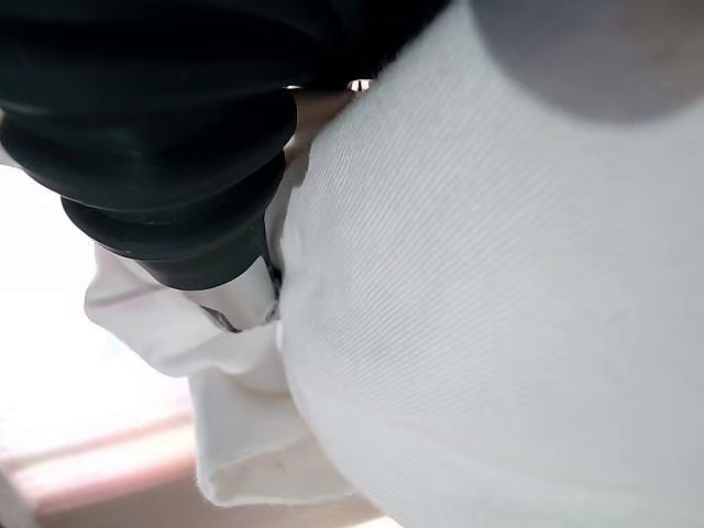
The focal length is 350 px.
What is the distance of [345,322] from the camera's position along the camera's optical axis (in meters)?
0.072

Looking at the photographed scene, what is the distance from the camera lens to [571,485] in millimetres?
62

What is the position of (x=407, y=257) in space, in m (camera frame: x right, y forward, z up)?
(0.012, 0.061, 0.004)

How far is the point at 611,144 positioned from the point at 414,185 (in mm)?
27

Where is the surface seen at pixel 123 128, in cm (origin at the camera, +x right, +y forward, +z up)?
(-2.7, 4.4, 1.9)

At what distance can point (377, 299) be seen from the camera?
0.067 m

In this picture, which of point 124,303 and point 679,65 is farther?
point 124,303

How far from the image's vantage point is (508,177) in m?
0.051

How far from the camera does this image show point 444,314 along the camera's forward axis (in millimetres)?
61

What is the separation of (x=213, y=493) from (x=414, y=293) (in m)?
0.094

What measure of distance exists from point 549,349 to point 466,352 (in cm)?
1.2

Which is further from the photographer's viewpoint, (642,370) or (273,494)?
(273,494)

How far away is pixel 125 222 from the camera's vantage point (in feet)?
0.199

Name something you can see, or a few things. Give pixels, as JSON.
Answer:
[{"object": "white cloth", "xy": [495, 309]}]

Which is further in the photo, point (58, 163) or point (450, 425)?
point (450, 425)

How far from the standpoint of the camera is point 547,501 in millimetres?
67

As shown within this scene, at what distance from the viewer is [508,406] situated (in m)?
0.061
